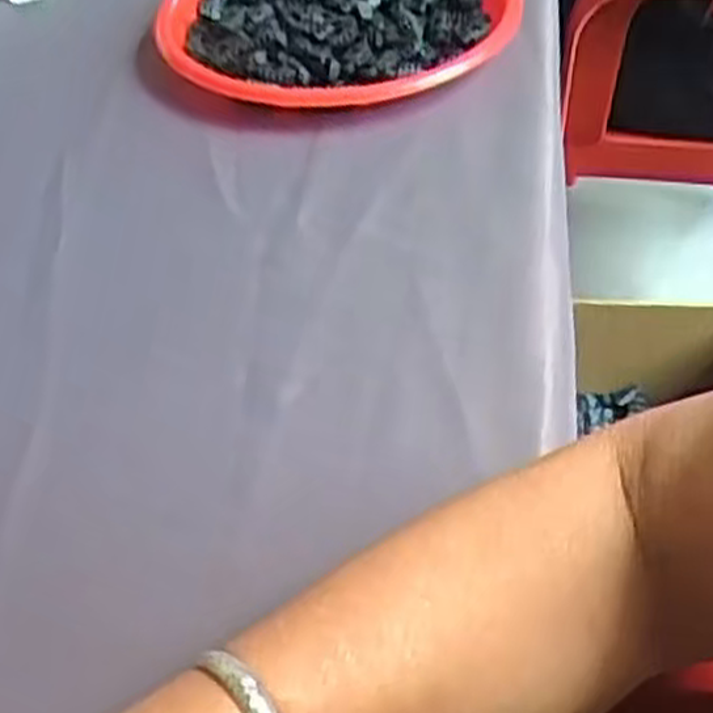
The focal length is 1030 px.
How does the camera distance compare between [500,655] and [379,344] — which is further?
[379,344]

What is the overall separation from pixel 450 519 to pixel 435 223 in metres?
0.243

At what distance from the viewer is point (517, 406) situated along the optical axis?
0.448 meters

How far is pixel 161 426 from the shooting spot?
448 mm

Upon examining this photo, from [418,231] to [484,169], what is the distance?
6.6 cm

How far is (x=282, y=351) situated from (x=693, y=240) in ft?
3.402

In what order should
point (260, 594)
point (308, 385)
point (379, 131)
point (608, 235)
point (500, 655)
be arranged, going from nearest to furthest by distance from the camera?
point (500, 655), point (260, 594), point (308, 385), point (379, 131), point (608, 235)

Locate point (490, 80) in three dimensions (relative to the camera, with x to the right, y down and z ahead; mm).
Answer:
(80, -164, 617)

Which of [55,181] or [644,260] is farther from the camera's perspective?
[644,260]

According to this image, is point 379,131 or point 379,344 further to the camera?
point 379,131

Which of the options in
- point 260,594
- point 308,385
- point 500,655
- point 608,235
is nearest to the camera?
point 500,655

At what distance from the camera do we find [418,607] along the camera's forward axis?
0.991 ft

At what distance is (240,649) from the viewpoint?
304 mm

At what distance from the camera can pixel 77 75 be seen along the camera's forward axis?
665mm

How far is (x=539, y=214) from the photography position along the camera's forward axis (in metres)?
0.544

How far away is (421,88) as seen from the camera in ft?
1.979

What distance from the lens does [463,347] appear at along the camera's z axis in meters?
0.474

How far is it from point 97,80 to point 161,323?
0.238 m

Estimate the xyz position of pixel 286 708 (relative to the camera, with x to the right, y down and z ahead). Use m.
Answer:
(-0.020, 0.099, 0.286)

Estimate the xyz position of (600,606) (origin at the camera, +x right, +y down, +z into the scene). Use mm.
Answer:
(75, 76, 312)

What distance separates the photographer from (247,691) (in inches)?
11.25

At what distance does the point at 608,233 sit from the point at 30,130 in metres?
0.885

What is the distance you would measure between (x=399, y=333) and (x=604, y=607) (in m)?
0.196
